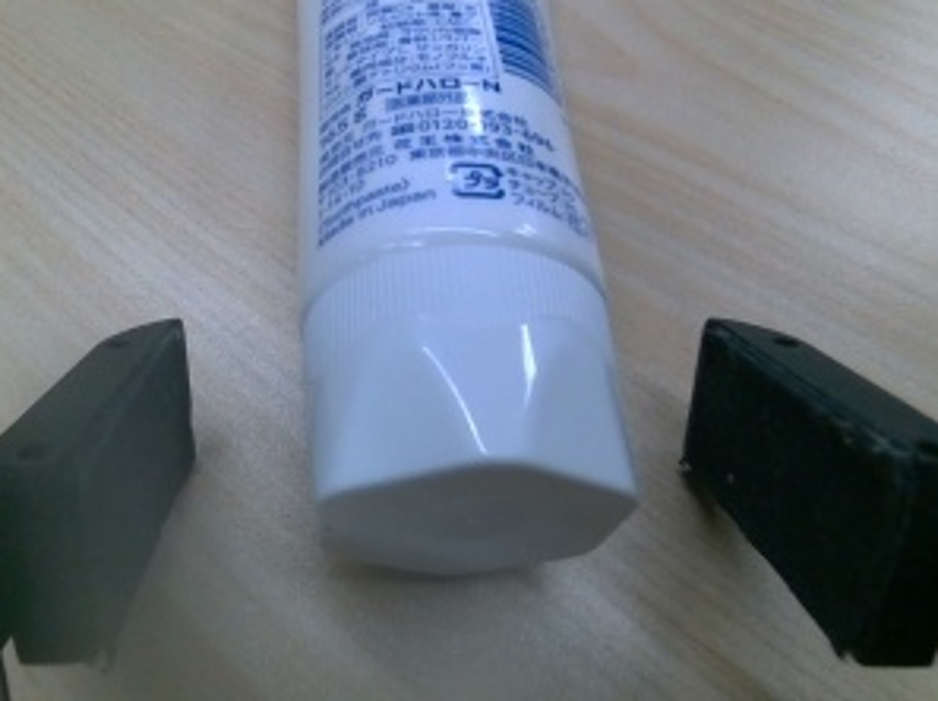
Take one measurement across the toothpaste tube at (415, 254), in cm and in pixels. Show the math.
True span ≈ 3.5 cm
Opposite edges: (302, 269), (590, 233)
Span in the image = sqrt((590 - 302)^2 + (269 - 233)^2) = 290 px
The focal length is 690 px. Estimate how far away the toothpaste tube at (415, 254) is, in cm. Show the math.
Distance = focal length * true span / span in the image = 690 * 3.5 / 290 = 8.3 cm
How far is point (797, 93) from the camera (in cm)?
14.2
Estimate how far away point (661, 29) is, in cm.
15.1
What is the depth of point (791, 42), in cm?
14.9
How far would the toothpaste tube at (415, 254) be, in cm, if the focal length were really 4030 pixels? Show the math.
Distance = focal length * true span / span in the image = 4030 * 3.5 / 290 = 48.6 cm
